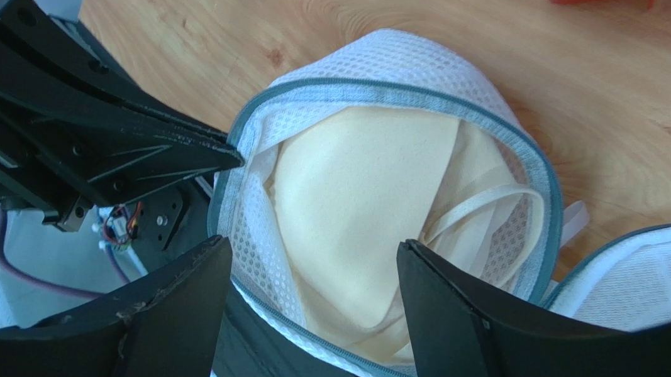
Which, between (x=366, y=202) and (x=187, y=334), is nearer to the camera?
(x=187, y=334)

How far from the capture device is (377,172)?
0.610 feet

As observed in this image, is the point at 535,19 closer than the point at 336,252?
No

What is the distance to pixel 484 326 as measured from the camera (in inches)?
2.90

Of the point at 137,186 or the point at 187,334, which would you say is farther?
the point at 137,186

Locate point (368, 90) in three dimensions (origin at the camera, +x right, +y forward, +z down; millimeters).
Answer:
(14, 173, -41)

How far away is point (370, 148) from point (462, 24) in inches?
4.48

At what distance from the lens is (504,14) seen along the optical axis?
0.232 meters

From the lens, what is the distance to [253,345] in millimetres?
335

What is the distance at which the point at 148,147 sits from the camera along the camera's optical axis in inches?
7.87

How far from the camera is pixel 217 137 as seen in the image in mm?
205

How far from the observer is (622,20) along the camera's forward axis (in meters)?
0.203

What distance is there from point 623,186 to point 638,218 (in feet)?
0.054

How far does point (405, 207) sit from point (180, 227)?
27.6 cm

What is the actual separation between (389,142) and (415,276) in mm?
77

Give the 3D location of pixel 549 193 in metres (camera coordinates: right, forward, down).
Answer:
(0.093, 0.181, 0.002)

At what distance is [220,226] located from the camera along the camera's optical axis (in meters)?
0.213
